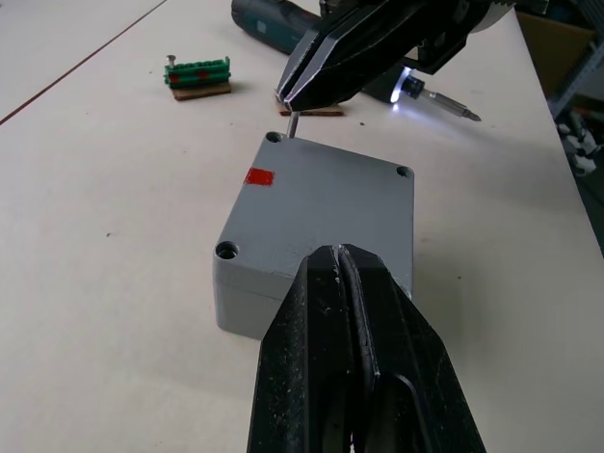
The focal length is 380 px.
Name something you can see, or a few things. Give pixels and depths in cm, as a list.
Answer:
- green screw holder (196, 75): 27.1 cm
- lid (320, 200): 15.3 cm

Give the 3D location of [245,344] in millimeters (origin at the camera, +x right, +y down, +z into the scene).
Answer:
(-25, 52, 168)

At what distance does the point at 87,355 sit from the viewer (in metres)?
0.155

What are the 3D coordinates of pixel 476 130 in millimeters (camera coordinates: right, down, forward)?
(143, -79, 310)

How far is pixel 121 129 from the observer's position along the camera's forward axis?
0.244 metres

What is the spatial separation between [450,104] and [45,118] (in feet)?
0.966

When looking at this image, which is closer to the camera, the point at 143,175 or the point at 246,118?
the point at 143,175

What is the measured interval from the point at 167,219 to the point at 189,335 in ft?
0.225

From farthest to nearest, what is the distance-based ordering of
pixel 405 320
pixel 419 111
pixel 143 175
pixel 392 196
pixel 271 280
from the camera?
pixel 419 111
pixel 143 175
pixel 392 196
pixel 271 280
pixel 405 320

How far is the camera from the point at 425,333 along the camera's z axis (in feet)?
0.219

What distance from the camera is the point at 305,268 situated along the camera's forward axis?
0.079m

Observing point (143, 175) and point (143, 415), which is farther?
point (143, 175)

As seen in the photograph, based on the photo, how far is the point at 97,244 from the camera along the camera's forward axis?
188 mm

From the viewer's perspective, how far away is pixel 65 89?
0.261 meters

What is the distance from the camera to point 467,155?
286 millimetres

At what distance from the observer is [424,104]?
323mm

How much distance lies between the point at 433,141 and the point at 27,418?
289 millimetres

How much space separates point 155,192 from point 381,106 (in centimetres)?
19.3
